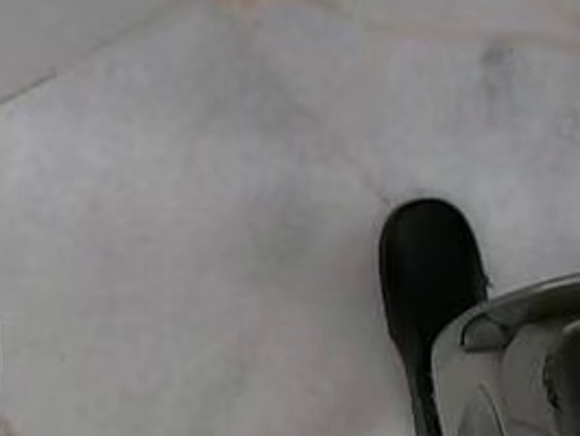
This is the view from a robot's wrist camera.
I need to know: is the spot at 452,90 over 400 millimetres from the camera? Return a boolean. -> true
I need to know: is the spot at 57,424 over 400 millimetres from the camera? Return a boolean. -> true
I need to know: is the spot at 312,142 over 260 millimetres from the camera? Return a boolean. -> true
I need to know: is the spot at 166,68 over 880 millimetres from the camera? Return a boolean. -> false
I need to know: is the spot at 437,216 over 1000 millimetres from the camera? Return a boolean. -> false
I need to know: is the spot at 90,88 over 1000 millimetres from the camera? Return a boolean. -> false
